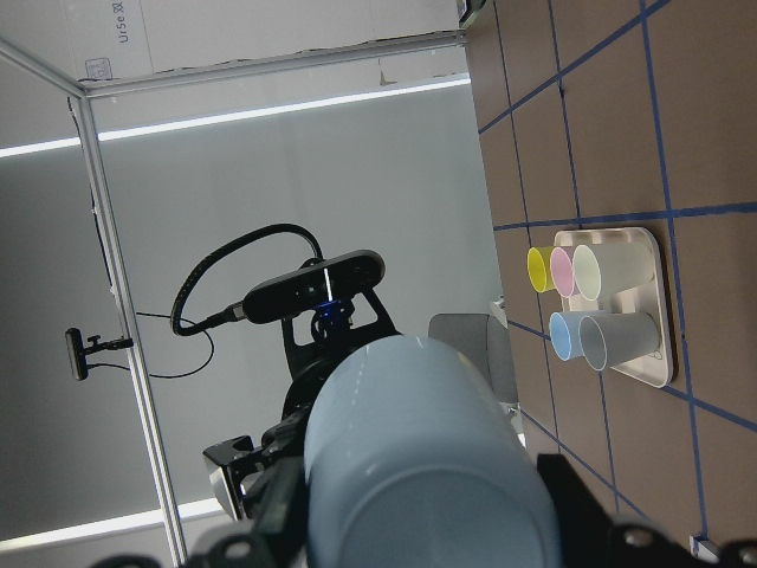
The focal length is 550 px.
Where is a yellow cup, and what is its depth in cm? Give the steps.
Pixel: (539, 272)
Edge pixels: (541, 247), (541, 291)
Size in the image = 291 - 247 = 44 px
Real size ≈ 7.4 cm
Distance from the camera = focal length · real size / size in the image = 550 · 7.4 / 44 = 92.5 cm
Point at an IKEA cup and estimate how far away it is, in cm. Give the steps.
Pixel: (613, 337)
Edge pixels: (582, 347), (654, 323)
Size in the image = √((654 - 582)² + (347 - 323)²) = 76 px
Real size ≈ 10.0 cm
Distance from the camera = focal length · real size / size in the image = 550 · 10.0 / 76 = 72.4 cm
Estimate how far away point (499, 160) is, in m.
1.246
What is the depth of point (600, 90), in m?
0.773
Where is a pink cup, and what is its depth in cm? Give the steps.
Pixel: (561, 260)
Edge pixels: (561, 246), (565, 297)
Size in the image = √((565 - 561)² + (297 - 246)²) = 51 px
Real size ≈ 7.8 cm
Distance from the camera = focal length · real size / size in the image = 550 · 7.8 / 51 = 84.1 cm
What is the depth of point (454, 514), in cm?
11.3
